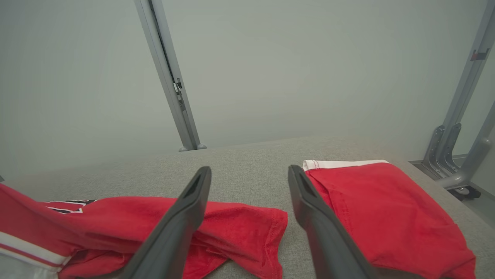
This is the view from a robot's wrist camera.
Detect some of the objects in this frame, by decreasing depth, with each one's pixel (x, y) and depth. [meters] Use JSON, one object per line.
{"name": "red cloth", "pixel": [395, 223], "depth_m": 0.193}
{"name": "red cloth", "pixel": [73, 239], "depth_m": 0.190}

